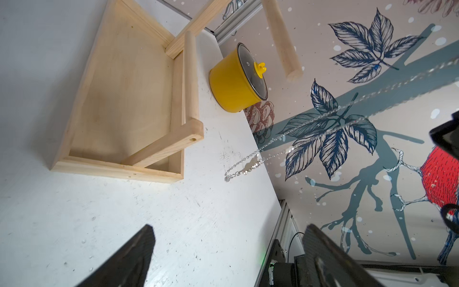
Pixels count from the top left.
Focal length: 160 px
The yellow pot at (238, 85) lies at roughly 44 centimetres from the camera.
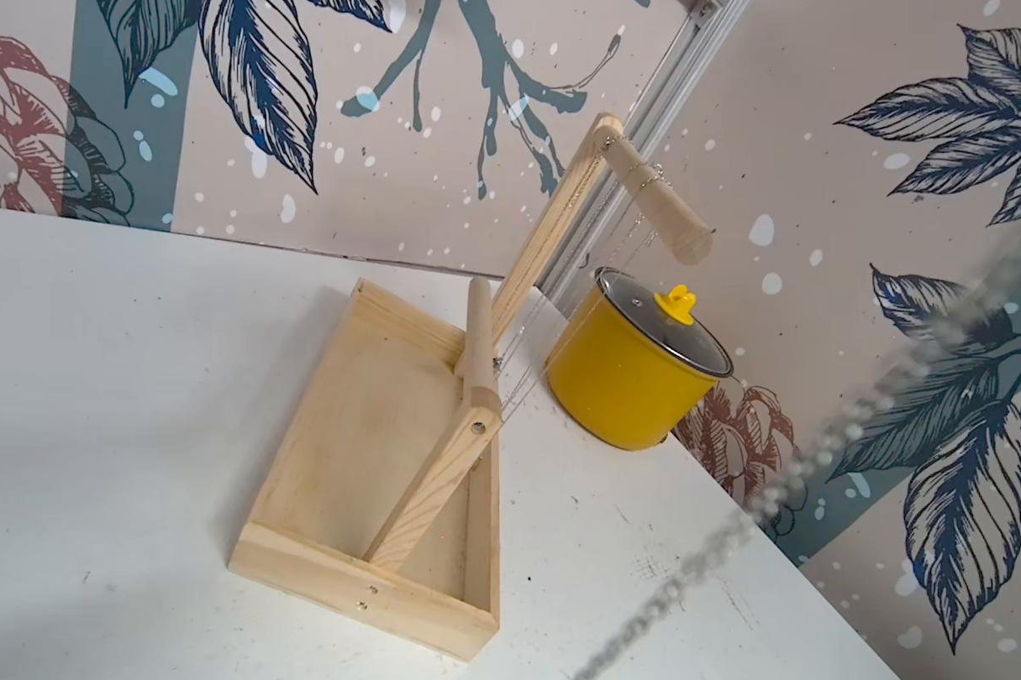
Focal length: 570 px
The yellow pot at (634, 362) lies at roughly 56 centimetres from the camera.
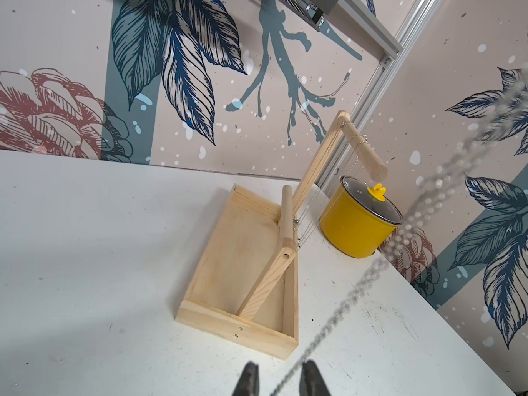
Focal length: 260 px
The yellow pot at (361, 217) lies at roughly 56 centimetres from the camera.
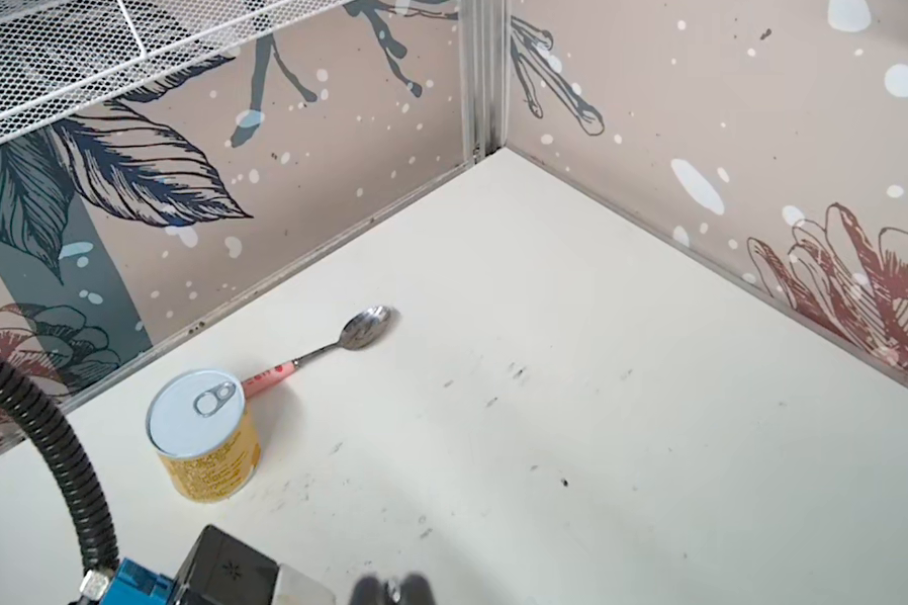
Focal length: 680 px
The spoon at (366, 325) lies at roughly 63 centimetres from the camera.
